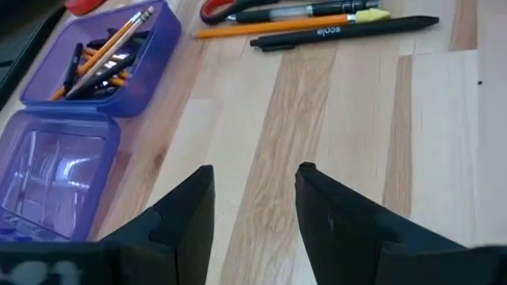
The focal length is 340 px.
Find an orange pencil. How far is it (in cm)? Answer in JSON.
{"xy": [371, 15], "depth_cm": 25.2}
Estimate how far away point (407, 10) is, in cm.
24.6
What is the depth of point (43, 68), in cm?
45.9
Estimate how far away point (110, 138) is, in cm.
31.5
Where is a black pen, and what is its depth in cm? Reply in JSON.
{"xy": [407, 24], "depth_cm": 23.4}
